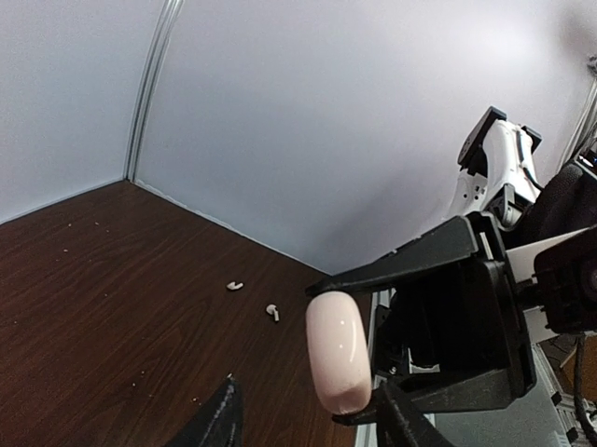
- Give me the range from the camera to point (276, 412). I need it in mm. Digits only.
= 348
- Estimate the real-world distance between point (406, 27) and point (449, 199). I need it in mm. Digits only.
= 389
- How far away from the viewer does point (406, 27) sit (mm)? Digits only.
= 542
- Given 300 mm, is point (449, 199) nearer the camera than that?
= No
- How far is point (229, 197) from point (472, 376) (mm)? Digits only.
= 716
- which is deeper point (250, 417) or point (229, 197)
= point (229, 197)
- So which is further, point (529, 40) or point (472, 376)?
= point (529, 40)
